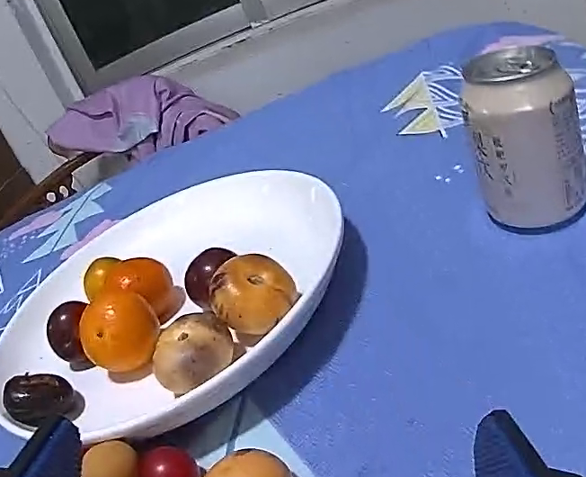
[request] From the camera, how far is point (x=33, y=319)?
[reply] ~0.385 meters
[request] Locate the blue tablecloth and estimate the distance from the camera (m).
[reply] (x=456, y=338), 0.250 meters
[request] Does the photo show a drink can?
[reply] yes
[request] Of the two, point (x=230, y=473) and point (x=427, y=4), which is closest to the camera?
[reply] point (x=230, y=473)
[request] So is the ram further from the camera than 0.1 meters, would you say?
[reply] I can't find the ram in this picture.
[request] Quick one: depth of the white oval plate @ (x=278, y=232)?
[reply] ~0.378 meters
